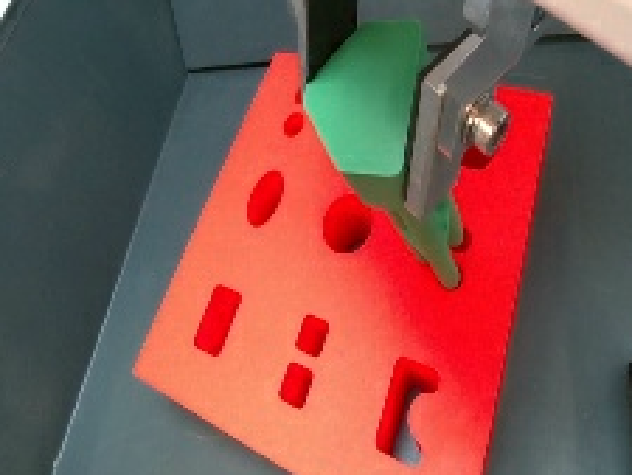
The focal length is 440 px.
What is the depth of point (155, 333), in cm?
30.9
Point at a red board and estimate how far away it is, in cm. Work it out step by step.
Pixel: (296, 319)
Edges: (177, 270), (508, 333)
Apparent size = sqrt((508 - 177)^2 + (333 - 270)^2) = 337 px
Actual size ≈ 23.0 cm
Distance from the camera = focal length * actual size / apparent size = 440 * 23.0 / 337 = 30.0 cm
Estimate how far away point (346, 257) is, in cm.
29.2
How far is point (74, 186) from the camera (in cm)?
37.8
